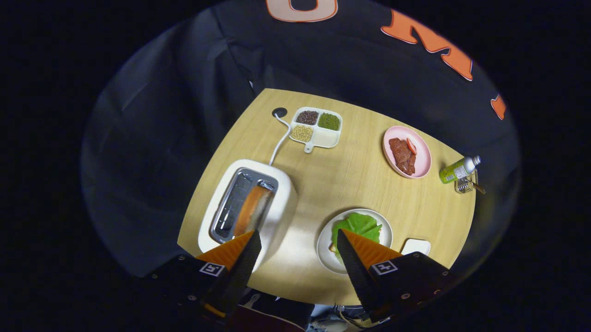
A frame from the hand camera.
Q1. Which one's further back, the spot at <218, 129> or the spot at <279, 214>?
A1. spot at <218, 129>

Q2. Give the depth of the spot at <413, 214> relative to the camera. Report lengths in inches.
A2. 13.8

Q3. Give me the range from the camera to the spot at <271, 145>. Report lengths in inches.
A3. 17.8

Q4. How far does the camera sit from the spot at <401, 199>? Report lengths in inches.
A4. 14.7

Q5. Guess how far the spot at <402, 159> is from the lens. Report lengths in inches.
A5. 15.4

